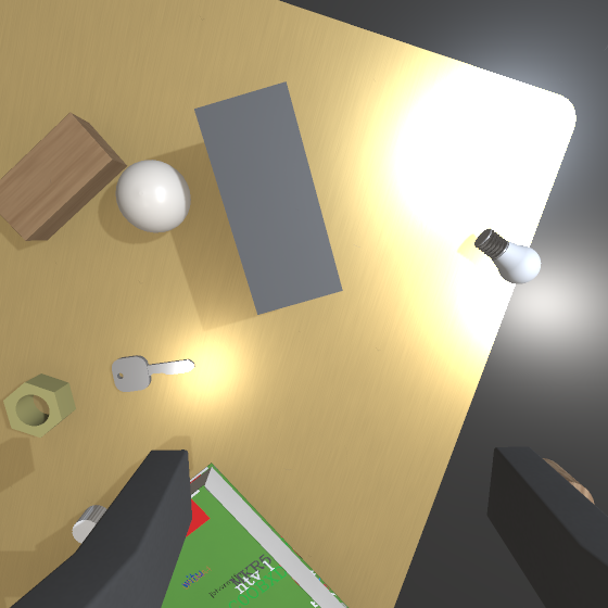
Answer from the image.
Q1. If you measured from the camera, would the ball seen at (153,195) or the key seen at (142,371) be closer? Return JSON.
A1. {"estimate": "ball"}

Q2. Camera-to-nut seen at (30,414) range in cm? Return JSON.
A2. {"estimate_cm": 26.2}

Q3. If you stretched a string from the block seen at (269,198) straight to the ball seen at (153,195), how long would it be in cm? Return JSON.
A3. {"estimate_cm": 6.4}

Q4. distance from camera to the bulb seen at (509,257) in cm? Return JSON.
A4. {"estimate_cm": 24.0}

